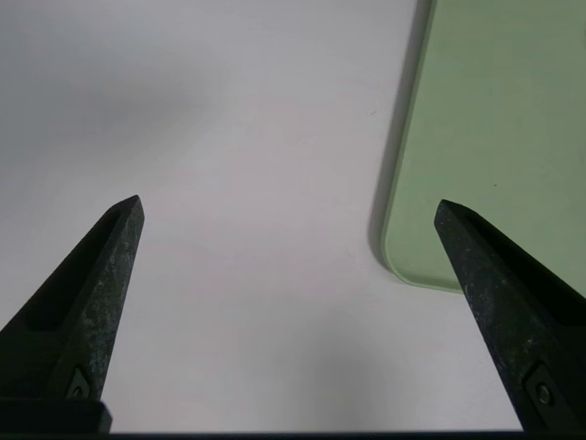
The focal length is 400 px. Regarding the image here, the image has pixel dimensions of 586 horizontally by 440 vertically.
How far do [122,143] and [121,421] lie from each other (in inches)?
7.70

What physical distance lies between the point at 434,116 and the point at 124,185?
0.753 ft

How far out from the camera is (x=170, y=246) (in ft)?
0.874

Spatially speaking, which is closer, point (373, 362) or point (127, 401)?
point (127, 401)

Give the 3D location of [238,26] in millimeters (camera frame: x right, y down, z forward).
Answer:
(-37, -131, 265)

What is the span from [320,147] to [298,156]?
1.7cm

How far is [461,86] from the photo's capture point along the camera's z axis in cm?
30.6

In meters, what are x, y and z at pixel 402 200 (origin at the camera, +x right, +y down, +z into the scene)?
(0.081, -0.015, 0.303)

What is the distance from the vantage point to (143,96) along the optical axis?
254 millimetres

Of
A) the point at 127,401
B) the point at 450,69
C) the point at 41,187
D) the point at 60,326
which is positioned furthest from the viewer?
the point at 450,69

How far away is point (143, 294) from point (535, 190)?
312 millimetres

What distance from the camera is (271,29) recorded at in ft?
0.887

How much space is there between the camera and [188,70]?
0.260m

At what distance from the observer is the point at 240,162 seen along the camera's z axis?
10.76 inches

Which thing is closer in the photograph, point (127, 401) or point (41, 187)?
point (41, 187)

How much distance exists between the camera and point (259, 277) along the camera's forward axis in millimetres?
283

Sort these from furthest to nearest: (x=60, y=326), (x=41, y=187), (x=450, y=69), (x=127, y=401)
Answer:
(x=450, y=69)
(x=127, y=401)
(x=41, y=187)
(x=60, y=326)

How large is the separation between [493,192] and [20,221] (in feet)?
1.130

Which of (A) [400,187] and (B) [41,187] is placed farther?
(A) [400,187]

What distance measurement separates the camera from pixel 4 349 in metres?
0.065

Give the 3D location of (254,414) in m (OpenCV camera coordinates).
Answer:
(-0.029, 0.145, 0.291)

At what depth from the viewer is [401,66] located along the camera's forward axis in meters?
0.295

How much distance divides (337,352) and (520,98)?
242 mm
